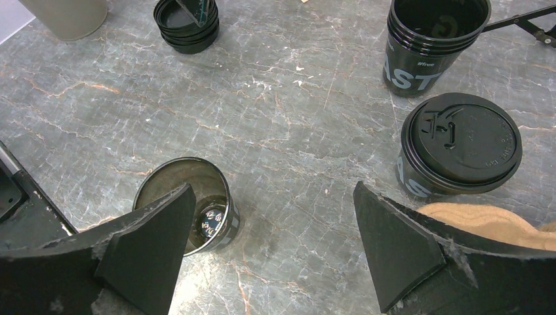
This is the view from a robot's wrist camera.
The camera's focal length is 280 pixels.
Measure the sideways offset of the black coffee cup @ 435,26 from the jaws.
right: 18.5 centimeters
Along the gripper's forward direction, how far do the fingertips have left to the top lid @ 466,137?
~7.5 centimeters
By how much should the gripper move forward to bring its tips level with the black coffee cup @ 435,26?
~24.2 centimeters
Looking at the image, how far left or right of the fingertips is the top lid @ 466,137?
right: 15.5 centimeters
